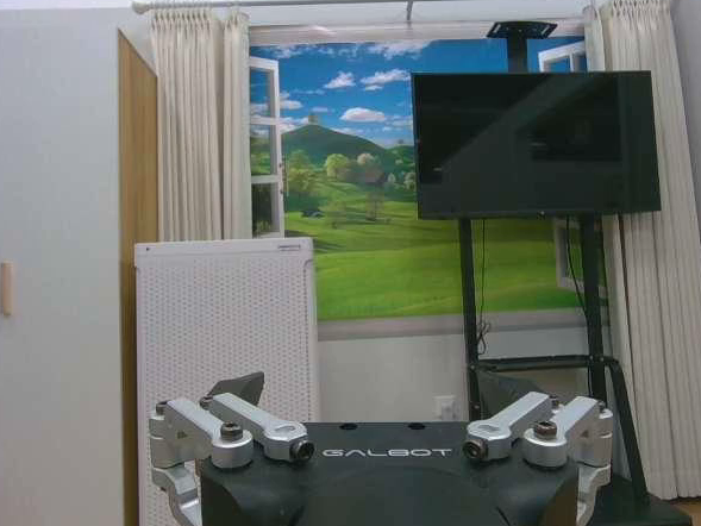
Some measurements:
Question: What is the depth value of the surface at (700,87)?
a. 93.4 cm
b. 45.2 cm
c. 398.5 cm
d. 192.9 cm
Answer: d

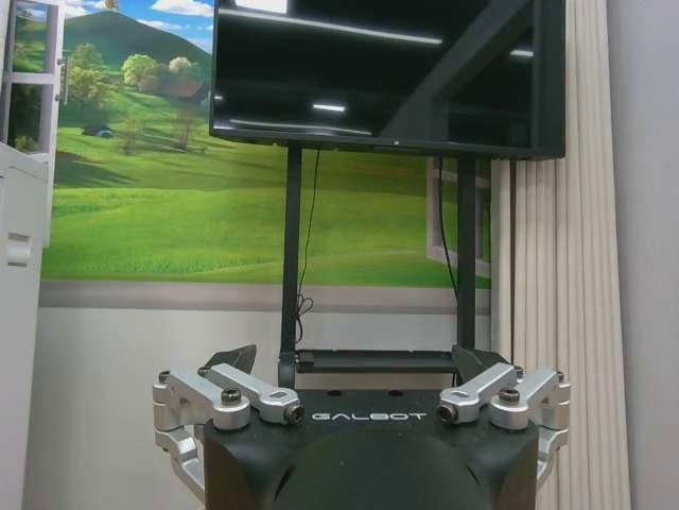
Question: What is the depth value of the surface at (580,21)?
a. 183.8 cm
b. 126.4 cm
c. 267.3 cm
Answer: b

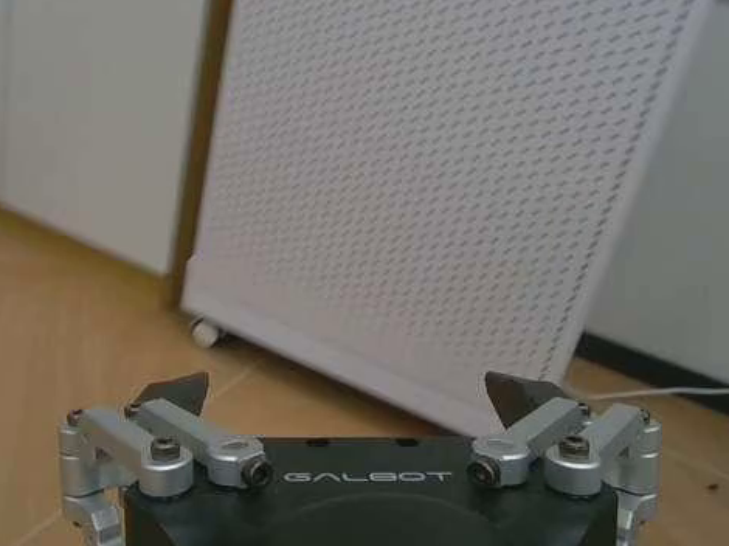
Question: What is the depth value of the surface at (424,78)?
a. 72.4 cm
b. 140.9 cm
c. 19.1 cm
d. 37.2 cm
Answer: a

